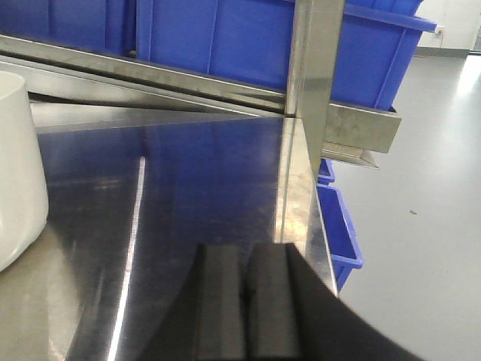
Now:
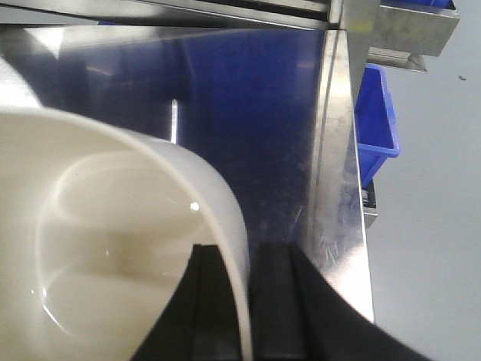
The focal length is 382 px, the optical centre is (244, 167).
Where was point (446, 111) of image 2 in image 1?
[402, 240]
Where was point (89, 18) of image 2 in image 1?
[61, 99]
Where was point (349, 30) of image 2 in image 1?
[304, 117]
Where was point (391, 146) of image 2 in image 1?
[354, 257]
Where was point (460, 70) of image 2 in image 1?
[409, 204]
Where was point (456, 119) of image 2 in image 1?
[413, 247]
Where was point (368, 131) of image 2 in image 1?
[330, 247]
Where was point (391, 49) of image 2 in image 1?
[344, 145]
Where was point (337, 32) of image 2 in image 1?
[294, 119]
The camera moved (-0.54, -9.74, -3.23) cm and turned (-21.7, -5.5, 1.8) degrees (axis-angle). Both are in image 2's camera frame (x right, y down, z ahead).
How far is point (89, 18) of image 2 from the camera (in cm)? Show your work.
Same point in image 1: (61, 99)
Lens distortion: small
Corrected for the turn = (61, 99) rotated by (21.7, 5.5, -1.8) degrees = (77, -56)
Shift in y = -56 - 18 = -74 px
Pixels from centre = -56 - 167 = -223 px
Depth = (focal length · move down - pixels from centre · move ahead) / shift = (382 · (-9.74) - (-223) · (-3.23)) / (-74) = (-3720.68 - 720.29) / (-74) = -4440.97 / (-74) = 60.0 cm
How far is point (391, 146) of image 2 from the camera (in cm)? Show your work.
Same point in image 1: (354, 257)
Lens distortion: small
Corrected for the turn = (354, 257) rotated by (21.7, 5.5, -1.8) degrees = (394, 107)
Shift in y = 107 - 146 = -39 px
Pixels from centre = 107 - 167 = -60 px
Depth = (focal length · move down - pixels from centre · move ahead) / shift = (382 · (-9.74) - (-60) · (-3.23)) / (-39) = (-3720.68 - 193.8) / (-39) = -3914.48 / (-39) = 100.4 cm
